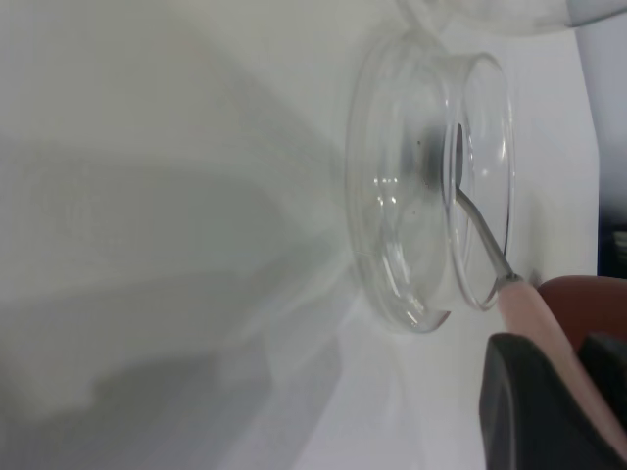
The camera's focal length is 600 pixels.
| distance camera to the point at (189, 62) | 0.105 meters. |
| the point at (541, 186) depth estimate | 0.423 meters. |
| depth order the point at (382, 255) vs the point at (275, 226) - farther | The point at (382, 255). |
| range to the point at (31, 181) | 0.080 meters. |
